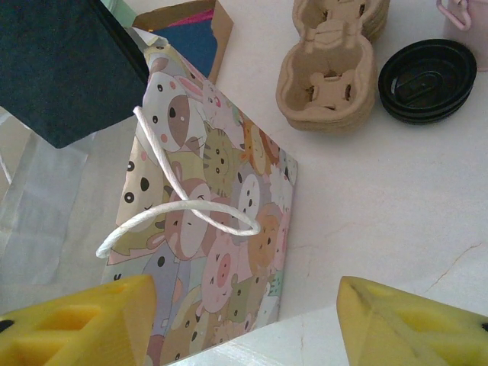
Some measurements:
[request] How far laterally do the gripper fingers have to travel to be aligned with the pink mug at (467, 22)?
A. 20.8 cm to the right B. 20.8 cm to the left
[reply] A
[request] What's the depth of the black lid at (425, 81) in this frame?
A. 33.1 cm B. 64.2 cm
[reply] A
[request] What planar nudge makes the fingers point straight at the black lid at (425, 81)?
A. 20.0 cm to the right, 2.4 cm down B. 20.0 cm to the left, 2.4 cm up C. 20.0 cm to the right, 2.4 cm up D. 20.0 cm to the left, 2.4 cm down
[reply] C
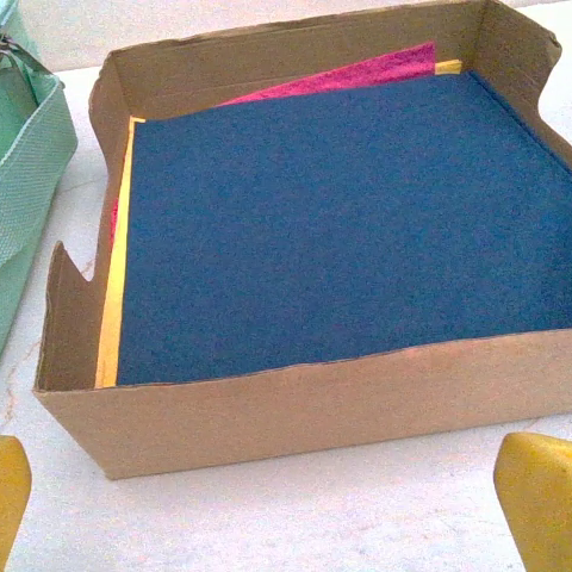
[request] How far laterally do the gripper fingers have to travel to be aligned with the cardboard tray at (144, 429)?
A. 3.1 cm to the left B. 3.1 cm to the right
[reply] A
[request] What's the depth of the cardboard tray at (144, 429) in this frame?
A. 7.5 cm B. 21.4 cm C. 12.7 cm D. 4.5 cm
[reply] C
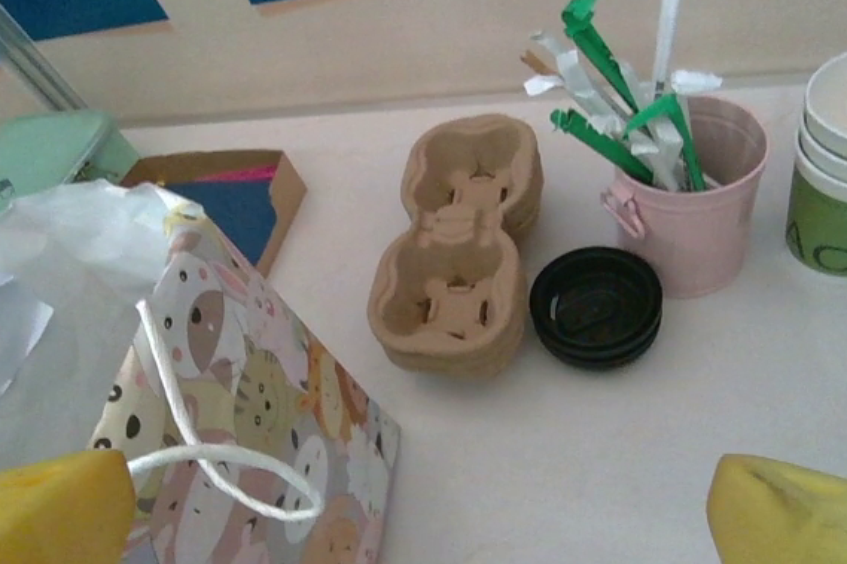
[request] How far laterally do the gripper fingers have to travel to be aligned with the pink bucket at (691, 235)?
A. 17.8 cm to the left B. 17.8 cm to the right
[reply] B
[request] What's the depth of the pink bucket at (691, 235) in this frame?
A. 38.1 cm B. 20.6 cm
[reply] A
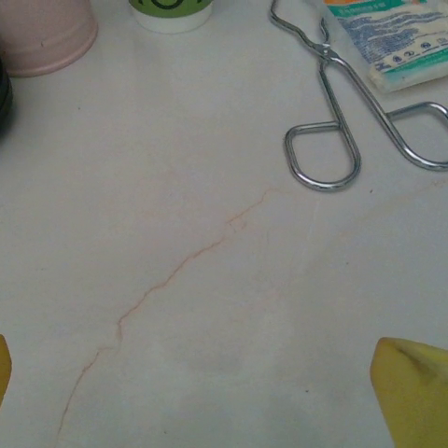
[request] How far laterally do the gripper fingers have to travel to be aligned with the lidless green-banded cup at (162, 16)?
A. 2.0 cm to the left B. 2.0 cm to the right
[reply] A
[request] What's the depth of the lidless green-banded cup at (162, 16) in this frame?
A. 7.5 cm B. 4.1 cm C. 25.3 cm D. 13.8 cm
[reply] C
